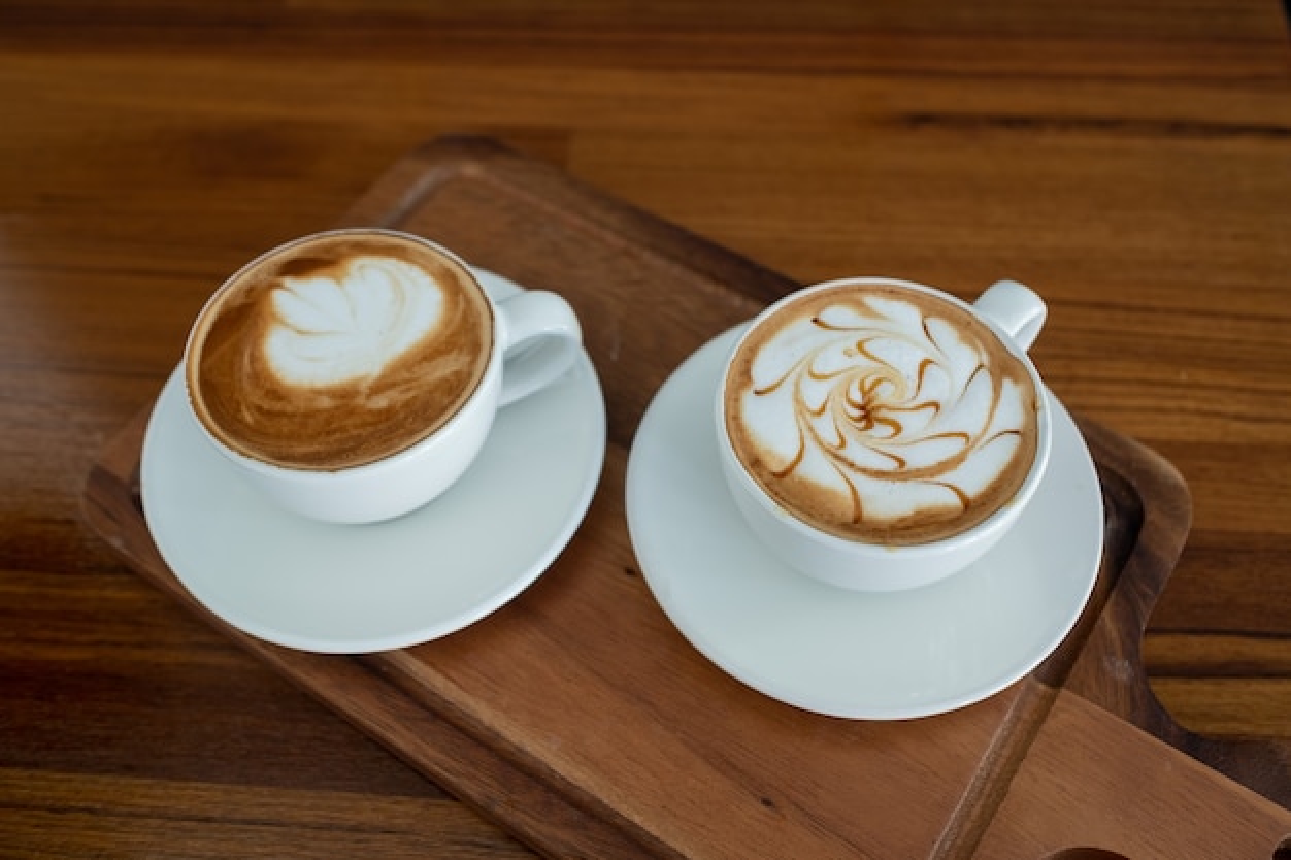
Query: Depth to the white saucer at [838, 621], please. No need to be exact. Tell me briefly.
Result: The white saucer at [838, 621] sits about 0.57 metres away.
Query: distance the second white coffee cup at [353, 374] and the white saucer at [838, 621]
No need to be exact. Tell me briefly.
Result: Around 0.17 metres, point to point.
Query: Please report the distance between the lens and the second white coffee cup at [353, 374]. No need to be exact. Tell me briefly.
Result: Around 0.58 metres.
Query: How far into the scene is pixel [384, 619], counting from the camera? No need to be exact. Tell me briefly.
Result: The depth is 0.57 metres.
